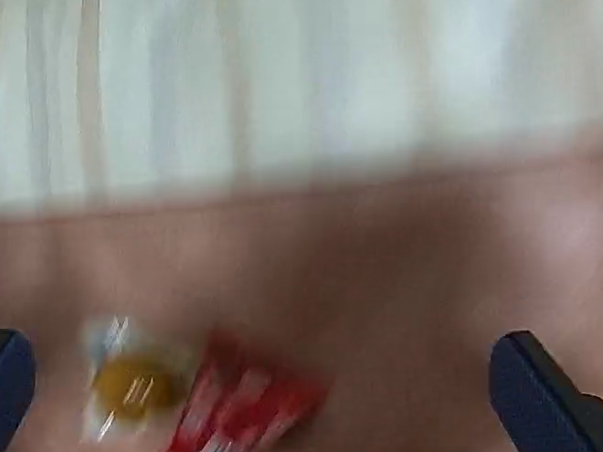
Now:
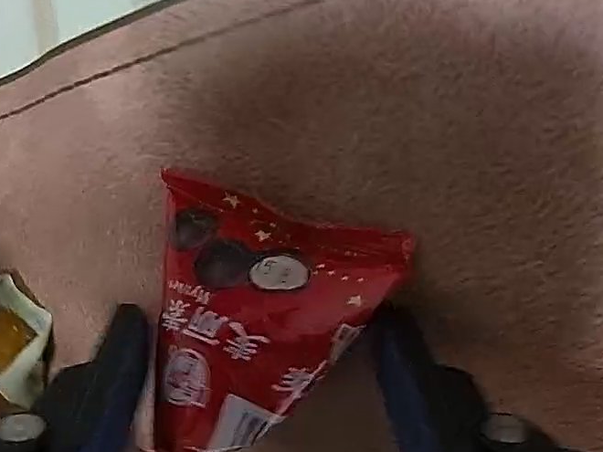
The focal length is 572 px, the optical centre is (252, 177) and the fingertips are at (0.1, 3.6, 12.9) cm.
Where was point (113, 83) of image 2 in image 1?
[289, 209]
